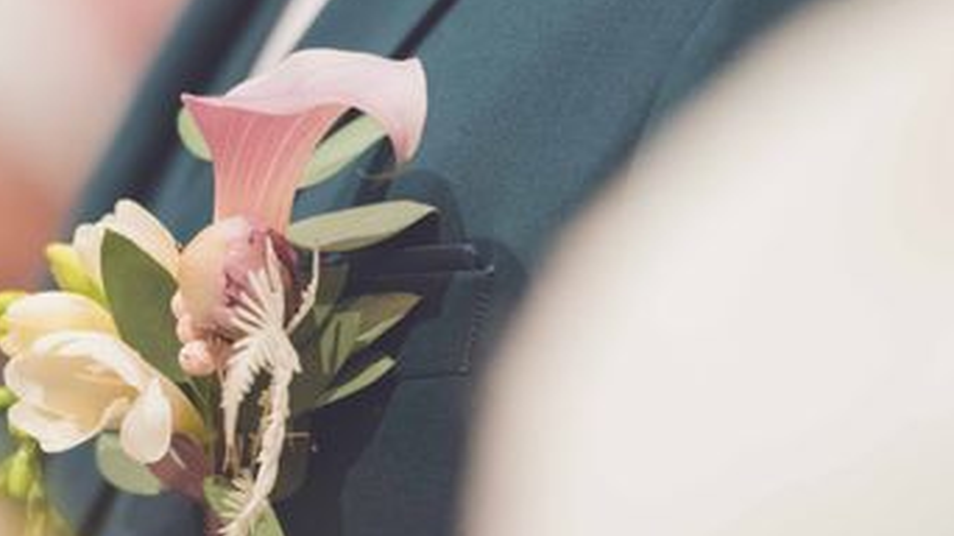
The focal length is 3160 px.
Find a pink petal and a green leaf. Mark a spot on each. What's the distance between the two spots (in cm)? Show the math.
Pink petal: pixel (299, 124), depth ≈ 61.8 cm
Green leaf: pixel (358, 227), depth ≈ 63.6 cm
Offset across the image ≈ 2.3 cm
Depth offset = 63.6 − 61.8 = 1.8 cm
Straight-line distance = √(offset across the image² + depth offset²) = √(2.3² + 1.8²) = 2.9 cm
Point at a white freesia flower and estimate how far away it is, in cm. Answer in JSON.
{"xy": [96, 395], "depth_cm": 64.4}
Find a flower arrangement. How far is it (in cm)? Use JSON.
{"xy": [213, 314], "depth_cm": 62.7}
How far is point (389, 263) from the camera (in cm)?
64.6
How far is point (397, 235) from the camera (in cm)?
65.1
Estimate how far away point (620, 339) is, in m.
0.371
